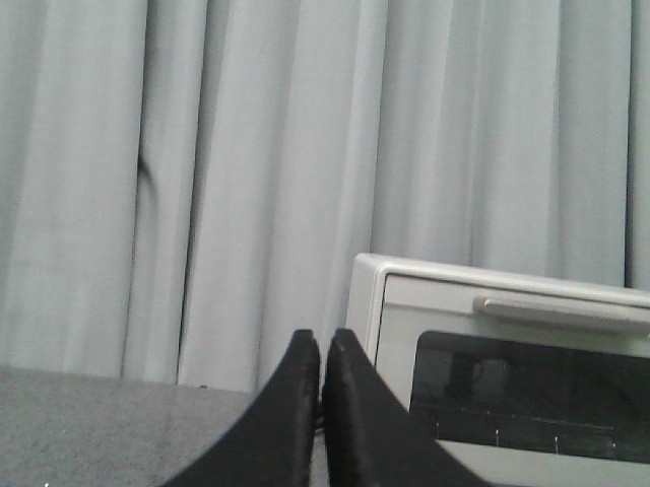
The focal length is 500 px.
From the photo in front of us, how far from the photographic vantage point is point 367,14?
68.7cm

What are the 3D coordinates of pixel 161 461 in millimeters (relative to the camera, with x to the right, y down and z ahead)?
(-147, 214, 455)

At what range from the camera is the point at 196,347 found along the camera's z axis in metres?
0.673

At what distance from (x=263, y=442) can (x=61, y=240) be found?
687 millimetres

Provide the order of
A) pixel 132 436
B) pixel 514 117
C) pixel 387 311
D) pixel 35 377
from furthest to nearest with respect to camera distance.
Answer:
pixel 514 117 > pixel 35 377 > pixel 132 436 > pixel 387 311

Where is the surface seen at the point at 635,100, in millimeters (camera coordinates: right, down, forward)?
(437, -173, 713)

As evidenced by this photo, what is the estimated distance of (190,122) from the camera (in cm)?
67.5

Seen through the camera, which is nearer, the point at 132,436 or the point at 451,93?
the point at 132,436

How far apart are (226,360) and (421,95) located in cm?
45.3

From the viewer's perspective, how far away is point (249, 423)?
74mm

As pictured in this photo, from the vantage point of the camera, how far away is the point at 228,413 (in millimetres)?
588

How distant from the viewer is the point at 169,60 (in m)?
0.682

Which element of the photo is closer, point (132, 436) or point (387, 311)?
point (387, 311)

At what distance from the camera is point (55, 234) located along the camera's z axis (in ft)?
2.186

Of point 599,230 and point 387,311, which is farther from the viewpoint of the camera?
point 599,230

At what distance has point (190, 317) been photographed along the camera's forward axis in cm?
67.3

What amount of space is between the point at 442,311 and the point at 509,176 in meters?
0.342

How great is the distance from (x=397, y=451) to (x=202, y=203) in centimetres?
64.2

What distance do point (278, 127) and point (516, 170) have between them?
0.335m

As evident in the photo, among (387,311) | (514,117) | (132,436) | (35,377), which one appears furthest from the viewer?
(514,117)

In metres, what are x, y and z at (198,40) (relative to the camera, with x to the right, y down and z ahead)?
(-0.172, -0.247, 0.680)

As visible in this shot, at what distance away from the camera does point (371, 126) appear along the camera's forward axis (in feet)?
2.264

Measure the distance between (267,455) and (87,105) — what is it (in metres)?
0.697
